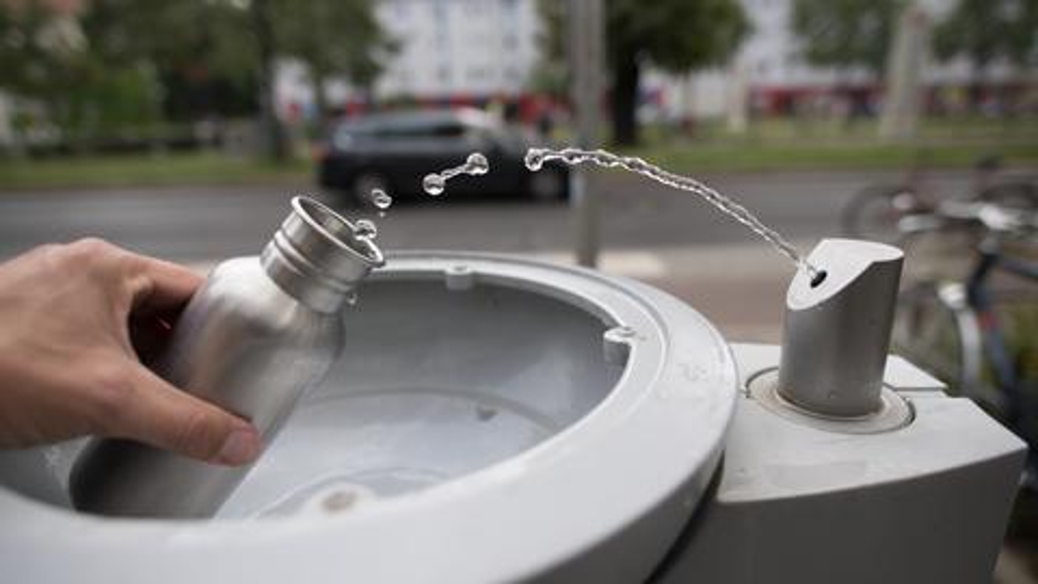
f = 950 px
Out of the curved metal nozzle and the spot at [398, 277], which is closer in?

curved metal nozzle

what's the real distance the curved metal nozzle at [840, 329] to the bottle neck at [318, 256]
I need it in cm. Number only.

29

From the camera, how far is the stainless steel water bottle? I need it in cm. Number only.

49

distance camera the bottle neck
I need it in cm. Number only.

49

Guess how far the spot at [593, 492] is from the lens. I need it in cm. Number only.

41

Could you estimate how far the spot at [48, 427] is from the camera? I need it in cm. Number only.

43

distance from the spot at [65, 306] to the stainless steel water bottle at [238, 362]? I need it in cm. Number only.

9

